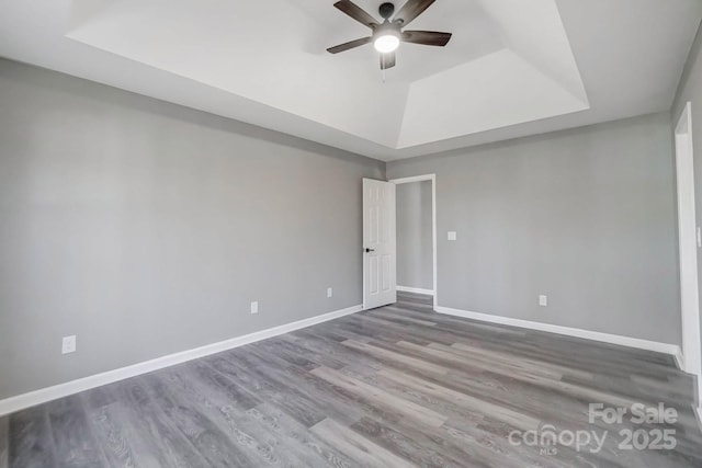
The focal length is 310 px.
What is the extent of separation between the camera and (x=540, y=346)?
11.0 ft

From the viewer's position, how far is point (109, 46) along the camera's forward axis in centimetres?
211

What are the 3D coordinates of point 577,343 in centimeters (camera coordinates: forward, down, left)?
(345, 121, -249)

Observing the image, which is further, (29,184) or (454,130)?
(454,130)

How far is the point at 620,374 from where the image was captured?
8.89 feet

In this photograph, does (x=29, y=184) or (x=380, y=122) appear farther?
(x=380, y=122)

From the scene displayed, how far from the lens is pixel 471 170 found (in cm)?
451

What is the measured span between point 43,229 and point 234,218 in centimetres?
151

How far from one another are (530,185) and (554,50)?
75.6 inches

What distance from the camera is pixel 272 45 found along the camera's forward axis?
2.63m

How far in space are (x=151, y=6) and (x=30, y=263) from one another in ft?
6.67

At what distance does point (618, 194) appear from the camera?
3.43 m

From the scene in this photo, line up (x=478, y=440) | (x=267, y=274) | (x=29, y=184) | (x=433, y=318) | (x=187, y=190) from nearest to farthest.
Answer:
(x=478, y=440) → (x=29, y=184) → (x=187, y=190) → (x=267, y=274) → (x=433, y=318)

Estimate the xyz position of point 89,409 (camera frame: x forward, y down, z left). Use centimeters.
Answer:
(223, 125, 186)

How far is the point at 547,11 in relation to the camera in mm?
1896

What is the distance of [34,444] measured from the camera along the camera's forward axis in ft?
6.08

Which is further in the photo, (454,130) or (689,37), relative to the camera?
(454,130)

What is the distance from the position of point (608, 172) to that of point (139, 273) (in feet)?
16.1

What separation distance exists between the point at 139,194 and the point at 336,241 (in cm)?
250

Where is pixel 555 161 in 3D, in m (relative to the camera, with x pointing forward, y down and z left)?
(3.81, -0.88, -2.49)

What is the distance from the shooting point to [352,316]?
4.64 meters

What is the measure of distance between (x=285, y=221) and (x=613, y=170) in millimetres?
3791

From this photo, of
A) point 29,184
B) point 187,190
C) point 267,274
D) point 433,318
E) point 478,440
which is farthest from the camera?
point 433,318
